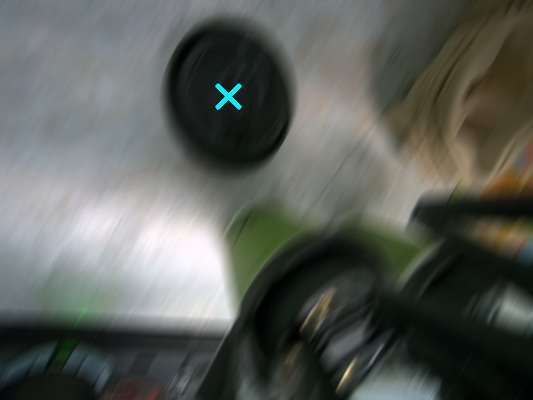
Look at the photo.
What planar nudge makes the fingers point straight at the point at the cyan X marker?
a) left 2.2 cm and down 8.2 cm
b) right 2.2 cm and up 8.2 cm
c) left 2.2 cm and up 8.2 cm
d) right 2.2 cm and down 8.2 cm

c

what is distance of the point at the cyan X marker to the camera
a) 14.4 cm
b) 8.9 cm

a

